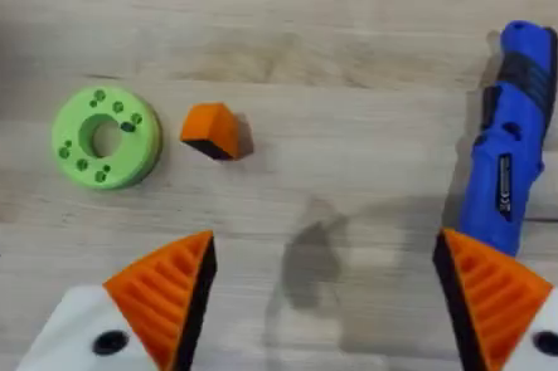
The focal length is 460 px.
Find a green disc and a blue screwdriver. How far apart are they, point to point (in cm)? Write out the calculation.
Green disc: pixel (106, 136), depth ≈ 40.7 cm
Blue screwdriver: pixel (515, 138), depth ≈ 35.2 cm
Gap across the image ≈ 33.8 cm
Depth gap = 40.7 - 35.2 = 5.5 cm
Total distance = √(gap across the image² + depth gap²) = √(33.8² + 5.5²) = 34.2 cm
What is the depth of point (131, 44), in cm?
41.2
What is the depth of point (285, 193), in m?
0.399
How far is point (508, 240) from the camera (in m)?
0.345
